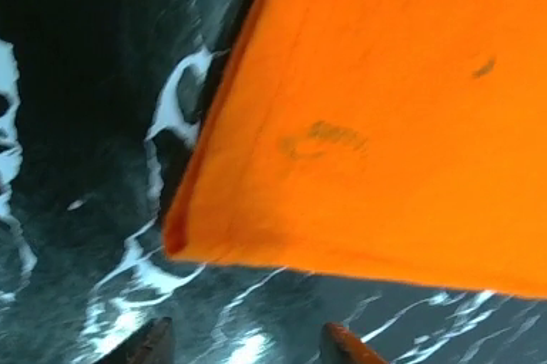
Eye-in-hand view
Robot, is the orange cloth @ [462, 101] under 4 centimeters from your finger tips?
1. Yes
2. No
2
